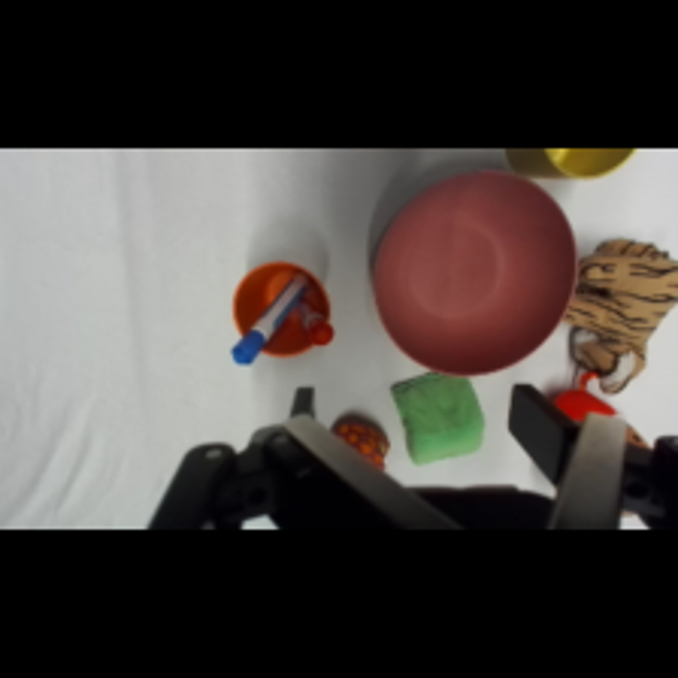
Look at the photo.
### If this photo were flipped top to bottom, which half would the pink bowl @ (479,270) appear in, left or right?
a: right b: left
a

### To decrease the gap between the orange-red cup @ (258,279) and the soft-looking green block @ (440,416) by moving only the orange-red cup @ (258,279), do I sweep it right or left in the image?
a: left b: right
b

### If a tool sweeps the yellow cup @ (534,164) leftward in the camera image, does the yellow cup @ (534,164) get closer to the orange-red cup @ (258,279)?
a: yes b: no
a

